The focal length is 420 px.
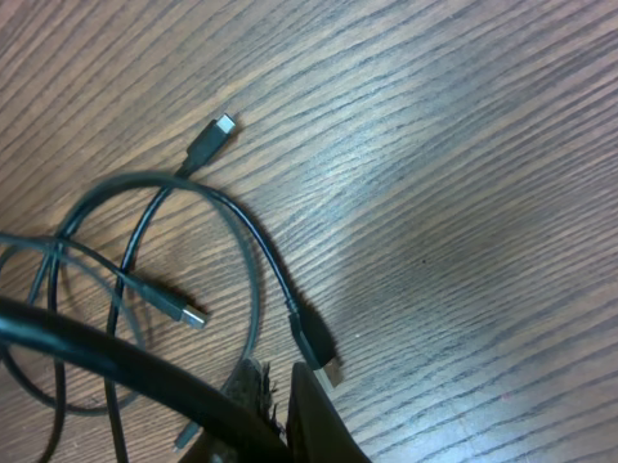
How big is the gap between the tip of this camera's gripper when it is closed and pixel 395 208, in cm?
12.4

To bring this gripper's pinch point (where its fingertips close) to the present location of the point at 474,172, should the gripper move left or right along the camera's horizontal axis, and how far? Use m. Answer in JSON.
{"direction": "right", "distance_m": 0.080}

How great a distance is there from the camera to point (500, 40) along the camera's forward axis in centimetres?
18.3

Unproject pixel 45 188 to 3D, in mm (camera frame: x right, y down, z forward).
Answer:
(-155, -25, 236)

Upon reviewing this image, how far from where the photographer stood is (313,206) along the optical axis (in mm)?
208

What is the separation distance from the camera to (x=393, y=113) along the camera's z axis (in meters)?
0.20

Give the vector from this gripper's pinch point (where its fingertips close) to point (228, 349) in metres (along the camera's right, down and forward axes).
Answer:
(-0.039, 0.030, 0.132)

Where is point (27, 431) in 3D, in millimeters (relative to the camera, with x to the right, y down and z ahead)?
(-185, 132, 262)

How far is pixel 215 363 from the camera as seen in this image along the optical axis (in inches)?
9.02

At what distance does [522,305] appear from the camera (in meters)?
0.20

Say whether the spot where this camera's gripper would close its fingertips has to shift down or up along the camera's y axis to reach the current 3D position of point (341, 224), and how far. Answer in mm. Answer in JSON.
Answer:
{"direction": "up", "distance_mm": 38}

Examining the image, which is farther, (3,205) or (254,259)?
(3,205)

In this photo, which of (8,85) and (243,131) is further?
(8,85)

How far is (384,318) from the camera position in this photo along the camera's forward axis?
0.684 ft

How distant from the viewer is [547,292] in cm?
19.3

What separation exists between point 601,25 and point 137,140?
0.22 m

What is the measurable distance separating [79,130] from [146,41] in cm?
6.3

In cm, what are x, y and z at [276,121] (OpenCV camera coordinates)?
(-1.7, -5.4, 20.5)

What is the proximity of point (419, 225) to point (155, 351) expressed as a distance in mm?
162

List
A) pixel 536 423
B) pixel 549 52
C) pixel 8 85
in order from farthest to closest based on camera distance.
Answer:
pixel 8 85
pixel 536 423
pixel 549 52

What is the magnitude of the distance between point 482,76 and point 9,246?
27.8 centimetres

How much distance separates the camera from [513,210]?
191 millimetres

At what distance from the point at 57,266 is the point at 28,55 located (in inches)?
4.83

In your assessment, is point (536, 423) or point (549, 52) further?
point (536, 423)

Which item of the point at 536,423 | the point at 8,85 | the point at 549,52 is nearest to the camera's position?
the point at 549,52

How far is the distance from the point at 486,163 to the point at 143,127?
0.17m

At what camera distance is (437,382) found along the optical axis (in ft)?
0.68
